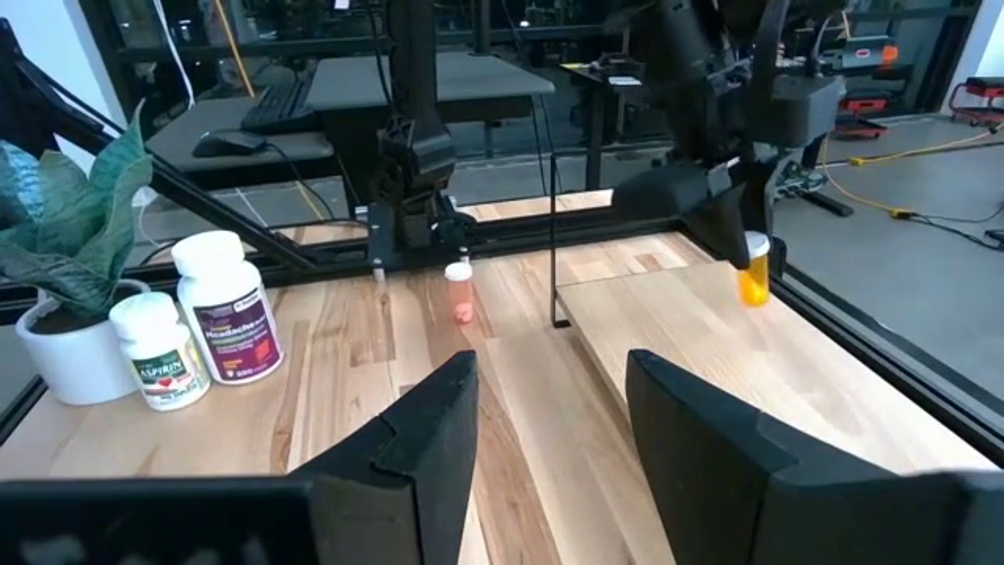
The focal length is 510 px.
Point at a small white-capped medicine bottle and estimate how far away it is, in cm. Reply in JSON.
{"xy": [221, 291], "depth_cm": 41.5}
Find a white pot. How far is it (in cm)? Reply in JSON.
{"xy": [79, 358], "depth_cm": 42.3}
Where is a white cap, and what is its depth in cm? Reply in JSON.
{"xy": [210, 250], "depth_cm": 41.4}
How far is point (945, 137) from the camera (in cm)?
389.8
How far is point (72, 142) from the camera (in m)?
0.48
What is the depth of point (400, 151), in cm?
56.0
